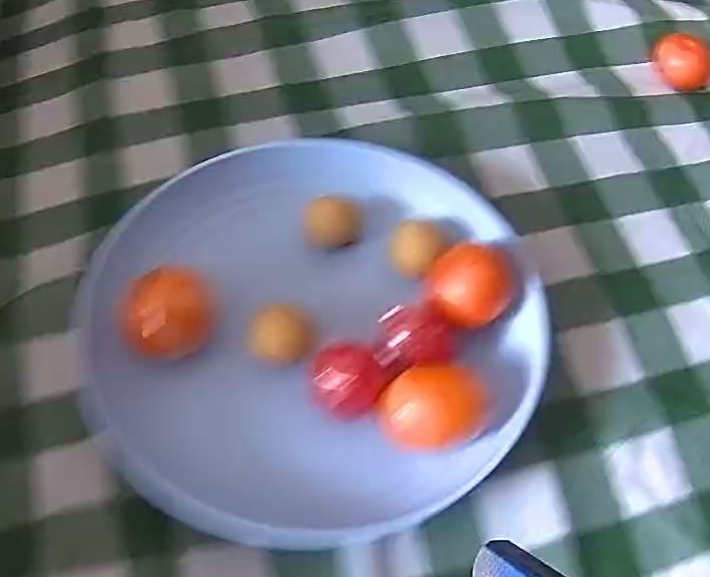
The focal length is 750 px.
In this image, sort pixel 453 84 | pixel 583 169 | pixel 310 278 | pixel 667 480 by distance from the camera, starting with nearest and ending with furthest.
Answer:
pixel 667 480 < pixel 310 278 < pixel 583 169 < pixel 453 84

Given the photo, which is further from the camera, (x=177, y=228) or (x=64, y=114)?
(x=64, y=114)

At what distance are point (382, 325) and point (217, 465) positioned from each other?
3.47 inches

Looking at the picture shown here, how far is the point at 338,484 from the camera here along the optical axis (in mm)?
285

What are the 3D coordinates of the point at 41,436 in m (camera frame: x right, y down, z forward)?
(-0.134, 0.062, 0.295)

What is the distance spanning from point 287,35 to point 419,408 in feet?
0.88

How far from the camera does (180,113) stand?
1.344 ft

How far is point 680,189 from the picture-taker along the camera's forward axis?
0.39 meters

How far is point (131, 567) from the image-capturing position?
0.870 feet

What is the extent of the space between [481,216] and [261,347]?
0.12 metres

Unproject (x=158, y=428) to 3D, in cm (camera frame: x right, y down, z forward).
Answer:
(-7.8, 5.6, 28.8)

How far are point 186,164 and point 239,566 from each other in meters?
0.21

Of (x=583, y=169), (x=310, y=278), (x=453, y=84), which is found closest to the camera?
(x=310, y=278)

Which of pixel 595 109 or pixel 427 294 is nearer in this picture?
pixel 427 294

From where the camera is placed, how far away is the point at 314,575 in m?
0.27

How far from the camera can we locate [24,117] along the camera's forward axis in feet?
1.34

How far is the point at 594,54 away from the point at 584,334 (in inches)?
8.23

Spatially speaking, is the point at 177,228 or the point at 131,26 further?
the point at 131,26

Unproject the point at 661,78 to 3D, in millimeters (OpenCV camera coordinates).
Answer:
(200, -137, 441)

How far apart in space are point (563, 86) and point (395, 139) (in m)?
0.12

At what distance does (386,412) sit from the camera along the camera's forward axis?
0.29 m

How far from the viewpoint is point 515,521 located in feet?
0.93

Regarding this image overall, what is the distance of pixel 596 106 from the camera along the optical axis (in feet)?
1.37
